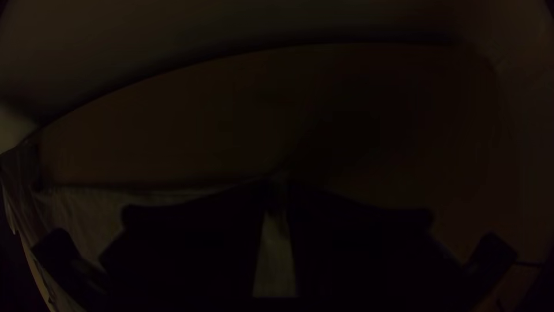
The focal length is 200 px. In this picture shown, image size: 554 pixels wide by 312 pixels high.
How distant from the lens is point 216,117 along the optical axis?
123 millimetres

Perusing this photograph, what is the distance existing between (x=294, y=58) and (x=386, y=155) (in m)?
0.09

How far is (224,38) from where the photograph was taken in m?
0.14

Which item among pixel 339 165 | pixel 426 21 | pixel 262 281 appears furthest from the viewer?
pixel 426 21

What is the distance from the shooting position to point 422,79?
0.405 ft

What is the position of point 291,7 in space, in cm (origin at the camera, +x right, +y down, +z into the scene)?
(1.1, -9.4, 12.9)

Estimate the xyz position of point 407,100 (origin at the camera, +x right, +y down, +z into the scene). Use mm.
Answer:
(95, -23, 120)

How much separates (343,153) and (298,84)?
0.171ft

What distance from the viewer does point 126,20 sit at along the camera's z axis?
9.9 centimetres

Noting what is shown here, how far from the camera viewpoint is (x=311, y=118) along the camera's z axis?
0.12m

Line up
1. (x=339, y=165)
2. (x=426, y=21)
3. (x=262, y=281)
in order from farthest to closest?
(x=426, y=21)
(x=339, y=165)
(x=262, y=281)

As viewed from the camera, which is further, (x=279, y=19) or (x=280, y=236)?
(x=279, y=19)

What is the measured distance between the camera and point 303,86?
12.5 cm

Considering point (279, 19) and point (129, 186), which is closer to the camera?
point (129, 186)

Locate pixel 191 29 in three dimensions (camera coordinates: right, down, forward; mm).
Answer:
(-67, -81, 133)

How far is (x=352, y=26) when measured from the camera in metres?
0.14

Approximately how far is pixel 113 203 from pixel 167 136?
0.07m

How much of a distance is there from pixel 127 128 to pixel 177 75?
0.06 meters

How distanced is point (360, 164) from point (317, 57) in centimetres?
7.8

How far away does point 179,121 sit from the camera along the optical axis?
12.4 centimetres

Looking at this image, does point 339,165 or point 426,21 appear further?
point 426,21

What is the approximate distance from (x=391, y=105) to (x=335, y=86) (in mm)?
42

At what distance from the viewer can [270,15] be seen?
0.439 ft
